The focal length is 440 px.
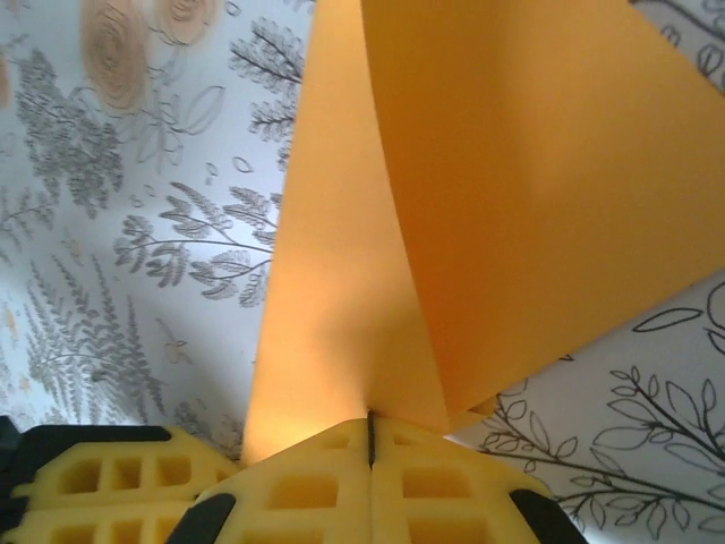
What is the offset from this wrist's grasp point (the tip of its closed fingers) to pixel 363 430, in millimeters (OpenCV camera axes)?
(-2, -6, -10)

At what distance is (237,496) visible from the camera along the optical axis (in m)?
0.06

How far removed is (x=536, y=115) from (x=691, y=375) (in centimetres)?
4.7

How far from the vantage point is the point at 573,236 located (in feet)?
0.23

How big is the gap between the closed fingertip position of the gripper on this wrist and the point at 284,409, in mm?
37

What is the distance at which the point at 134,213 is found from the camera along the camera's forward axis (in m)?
0.15

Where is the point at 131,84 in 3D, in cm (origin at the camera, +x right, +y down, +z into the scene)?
(-7.3, -5.9, 13.7)

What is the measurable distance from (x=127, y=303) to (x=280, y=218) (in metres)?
0.10

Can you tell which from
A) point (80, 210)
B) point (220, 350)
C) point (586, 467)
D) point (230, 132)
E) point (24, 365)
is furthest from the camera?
point (24, 365)

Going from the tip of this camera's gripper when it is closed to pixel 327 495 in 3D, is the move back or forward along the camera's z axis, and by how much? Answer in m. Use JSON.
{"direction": "back", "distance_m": 0.021}

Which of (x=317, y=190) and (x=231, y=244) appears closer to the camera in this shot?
(x=317, y=190)

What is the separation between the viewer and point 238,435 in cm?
14.6

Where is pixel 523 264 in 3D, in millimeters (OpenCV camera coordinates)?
(27, -1, 75)

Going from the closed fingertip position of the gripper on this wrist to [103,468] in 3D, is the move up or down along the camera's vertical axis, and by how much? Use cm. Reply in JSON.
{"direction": "down", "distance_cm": 2.0}

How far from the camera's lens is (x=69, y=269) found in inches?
7.79

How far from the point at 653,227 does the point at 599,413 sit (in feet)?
0.11

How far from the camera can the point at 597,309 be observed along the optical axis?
7.2 cm

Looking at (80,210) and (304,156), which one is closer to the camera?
(304,156)

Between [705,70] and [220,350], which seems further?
[220,350]

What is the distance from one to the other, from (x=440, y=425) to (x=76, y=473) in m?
0.10

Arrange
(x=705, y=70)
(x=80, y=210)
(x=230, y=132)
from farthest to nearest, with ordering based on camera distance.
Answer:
(x=80, y=210) > (x=230, y=132) > (x=705, y=70)

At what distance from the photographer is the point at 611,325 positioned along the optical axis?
0.07 metres

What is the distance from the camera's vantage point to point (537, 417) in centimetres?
8.4

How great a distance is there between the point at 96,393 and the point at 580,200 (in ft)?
0.75

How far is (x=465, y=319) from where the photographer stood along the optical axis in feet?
0.27

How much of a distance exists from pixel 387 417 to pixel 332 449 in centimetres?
2.4

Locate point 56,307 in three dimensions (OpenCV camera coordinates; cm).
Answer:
(-15.5, 1.8, 21.8)
